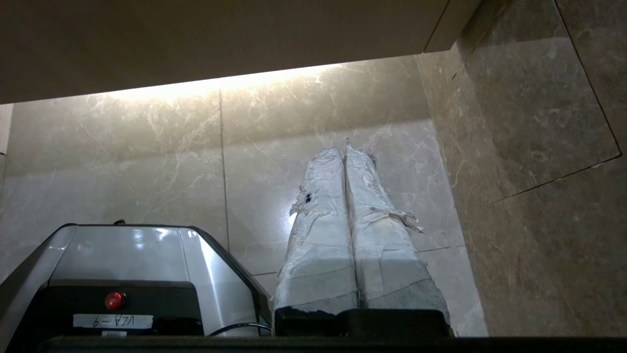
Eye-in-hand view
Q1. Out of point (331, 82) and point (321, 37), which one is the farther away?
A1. In terms of distance to the camera, between point (331, 82) and point (321, 37) the larger belongs to point (331, 82).

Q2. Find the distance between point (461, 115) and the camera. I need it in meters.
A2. In this image, the depth of point (461, 115) is roughly 0.719 m.

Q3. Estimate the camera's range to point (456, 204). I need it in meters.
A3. Seen from the camera, point (456, 204) lies at a depth of 0.797 m.

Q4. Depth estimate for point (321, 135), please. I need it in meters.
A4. In camera coordinates, point (321, 135) has a depth of 0.855 m.

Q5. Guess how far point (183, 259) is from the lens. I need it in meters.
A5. The estimated depth of point (183, 259) from the camera is 0.529 m.

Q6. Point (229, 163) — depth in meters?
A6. Point (229, 163) appears at a camera distance of 0.824 m.

